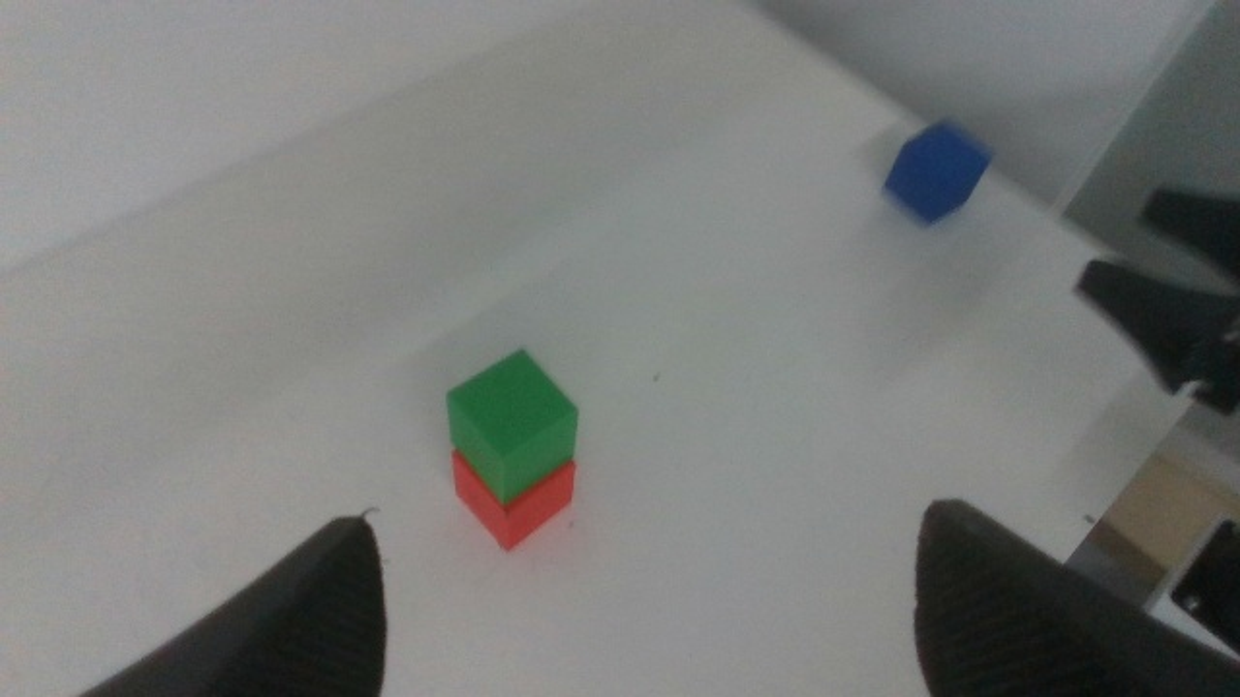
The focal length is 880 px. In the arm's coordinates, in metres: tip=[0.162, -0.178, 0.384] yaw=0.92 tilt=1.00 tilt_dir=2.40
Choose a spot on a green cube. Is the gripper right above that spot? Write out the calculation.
Green cube: at (512, 411)
Where the gripper would land: below the picture
Gap right in the picture ≈ -0.024 m
Gap up in the picture ≈ 0.187 m
Picture right, in the arm's axes = (cos(yaw), sin(yaw)) = (cos(0.92), sin(0.92)) = (0.606, 0.796)
Picture up, in the arm's axes = (-sin(yaw), cos(yaw)) = (-0.796, 0.606)
Move = gap right × picture right + gap up × picture up = -0.024 × (0.606, 0.796) + 0.187 × (-0.796, 0.606) = (-0.163, 0.094) m
Target = tip + move = (0.162, -0.178) + (-0.163, 0.094) = (-0.001, -0.084) m
Distance to move = √((-0.163)² + 0.094²) = 0.188 m
Lined up (within 0.02 m)? 0.188 ≥ 0.02, so no
